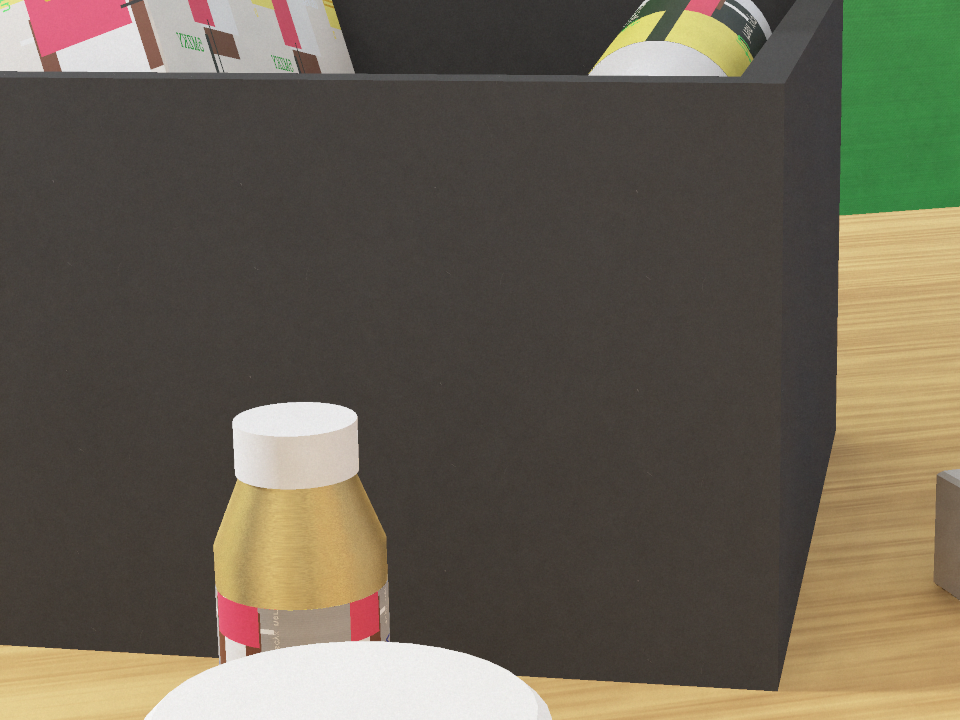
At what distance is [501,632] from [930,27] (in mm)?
3533

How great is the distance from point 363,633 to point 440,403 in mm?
106

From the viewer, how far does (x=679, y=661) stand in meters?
0.662

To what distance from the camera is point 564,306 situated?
0.643 m

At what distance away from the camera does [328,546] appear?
1.833ft

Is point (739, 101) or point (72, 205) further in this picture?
point (72, 205)

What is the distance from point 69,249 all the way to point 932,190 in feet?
11.787

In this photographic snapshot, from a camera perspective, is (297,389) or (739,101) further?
(297,389)

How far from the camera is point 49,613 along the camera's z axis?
0.700 metres

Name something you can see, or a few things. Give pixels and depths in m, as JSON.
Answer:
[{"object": "bottle", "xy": [298, 536], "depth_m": 0.557}]

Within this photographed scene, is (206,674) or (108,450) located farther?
(108,450)

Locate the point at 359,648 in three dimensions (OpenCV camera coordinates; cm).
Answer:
(-1.9, 4.5, 36.8)

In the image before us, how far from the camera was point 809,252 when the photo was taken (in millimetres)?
729

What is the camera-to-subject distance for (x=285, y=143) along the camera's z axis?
64.8cm

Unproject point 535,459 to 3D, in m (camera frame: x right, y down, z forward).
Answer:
(0.015, 0.028, 0.656)

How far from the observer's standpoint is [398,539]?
67.1 centimetres

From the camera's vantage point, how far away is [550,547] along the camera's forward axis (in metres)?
0.662

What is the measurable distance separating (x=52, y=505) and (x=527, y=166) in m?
0.176
